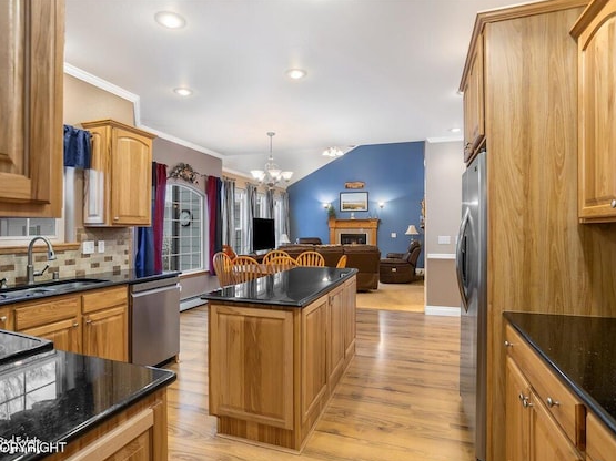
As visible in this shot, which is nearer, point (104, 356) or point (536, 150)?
point (536, 150)

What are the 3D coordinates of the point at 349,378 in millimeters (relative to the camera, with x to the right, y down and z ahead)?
(358, 1302, 3245)

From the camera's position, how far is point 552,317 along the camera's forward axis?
5.81 ft

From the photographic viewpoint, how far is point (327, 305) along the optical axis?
269cm

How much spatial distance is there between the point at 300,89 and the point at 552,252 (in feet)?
8.91

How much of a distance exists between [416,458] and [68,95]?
152 inches

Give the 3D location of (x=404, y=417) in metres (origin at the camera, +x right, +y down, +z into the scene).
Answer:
(0.67, 1.31, 2.60)

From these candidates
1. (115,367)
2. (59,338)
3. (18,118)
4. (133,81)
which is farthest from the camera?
(133,81)

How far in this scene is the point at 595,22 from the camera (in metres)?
1.56

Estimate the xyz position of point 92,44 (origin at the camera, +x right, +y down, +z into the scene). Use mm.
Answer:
(-1653, -1424, 2799)

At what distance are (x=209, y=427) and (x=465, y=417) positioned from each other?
173 centimetres

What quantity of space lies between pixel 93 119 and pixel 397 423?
3.68 m

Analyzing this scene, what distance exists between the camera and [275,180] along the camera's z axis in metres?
6.83

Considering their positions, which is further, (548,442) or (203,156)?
(203,156)

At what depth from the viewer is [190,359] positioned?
12.2 feet

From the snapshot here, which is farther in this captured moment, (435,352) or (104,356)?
(435,352)

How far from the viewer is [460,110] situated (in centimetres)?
432

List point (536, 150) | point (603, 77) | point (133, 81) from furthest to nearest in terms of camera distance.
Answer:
point (133, 81) → point (536, 150) → point (603, 77)

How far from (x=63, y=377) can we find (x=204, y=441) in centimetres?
153

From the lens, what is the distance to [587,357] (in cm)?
130

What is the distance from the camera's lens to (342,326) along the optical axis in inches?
125

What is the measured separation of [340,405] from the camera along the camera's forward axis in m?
2.75

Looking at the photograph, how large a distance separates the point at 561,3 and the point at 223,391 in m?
2.74
